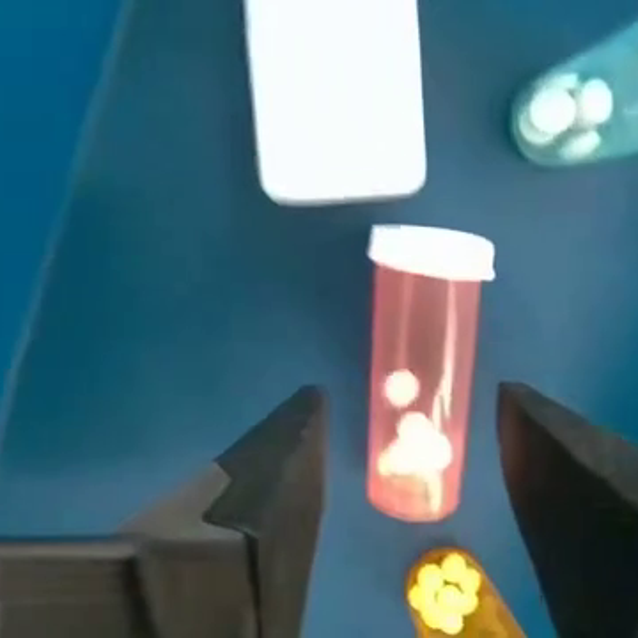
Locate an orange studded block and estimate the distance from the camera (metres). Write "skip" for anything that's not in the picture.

skip

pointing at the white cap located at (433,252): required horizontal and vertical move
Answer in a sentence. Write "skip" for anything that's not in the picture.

Shift it 0.002 m to the right and 0.027 m up.

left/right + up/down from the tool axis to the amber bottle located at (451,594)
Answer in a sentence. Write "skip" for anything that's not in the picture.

Shift it 0.011 m to the right and 0.069 m down.

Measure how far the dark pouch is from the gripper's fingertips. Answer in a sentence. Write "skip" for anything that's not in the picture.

skip

